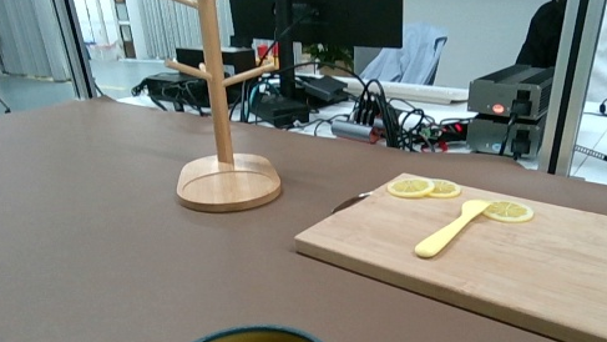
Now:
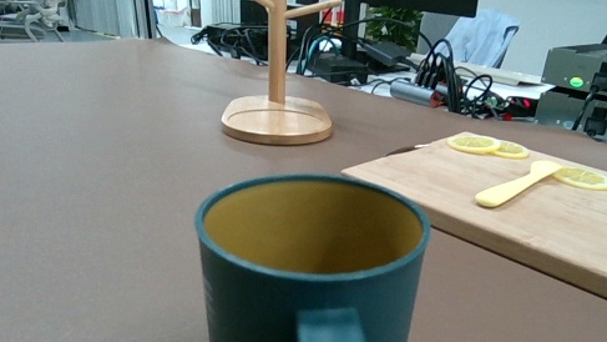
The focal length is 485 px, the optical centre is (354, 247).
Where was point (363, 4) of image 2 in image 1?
[295, 43]
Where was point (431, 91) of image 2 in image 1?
[370, 128]
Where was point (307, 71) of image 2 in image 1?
[251, 116]
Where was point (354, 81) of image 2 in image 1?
[297, 123]
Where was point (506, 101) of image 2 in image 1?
[439, 130]
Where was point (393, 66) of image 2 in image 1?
[332, 100]
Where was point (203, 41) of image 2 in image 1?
[144, 94]
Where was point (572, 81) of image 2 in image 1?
[494, 108]
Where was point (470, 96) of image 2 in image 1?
[406, 127]
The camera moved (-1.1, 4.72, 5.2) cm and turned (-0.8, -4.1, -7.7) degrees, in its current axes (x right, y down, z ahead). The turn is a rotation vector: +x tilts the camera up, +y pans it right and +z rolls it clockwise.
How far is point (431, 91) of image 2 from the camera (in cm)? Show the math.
Same point in image 1: (370, 128)
Lens distortion: small
Without the rotation = (370, 128) rotated by (0.8, 4.1, 7.7) degrees = (421, 126)
Shift in y = 126 - 91 = 35 px
Pixels from centre = 126 - 247 = -121 px
Depth = (focal length × move down - pixels from centre × move ahead) / shift = (485 × 4.72 - (-121) × 5.2) / 35 = (2289.2 - (-629.2)) / 35 = 2918.4 / 35 = 83.4 cm
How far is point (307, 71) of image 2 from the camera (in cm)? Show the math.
Same point in image 1: (251, 116)
Lens distortion: small
Without the rotation = (251, 116) rotated by (0.8, 4.1, 7.7) degrees = (305, 100)
Shift in y = 100 - 71 = 29 px
Pixels from centre = 100 - 247 = -147 px
Depth = (focal length × move down - pixels from centre × move ahead) / shift = (485 × 4.72 - (-147) × 5.2) / 29 = (2289.2 - (-764.4)) / 29 = 3053.6 / 29 = 105.3 cm
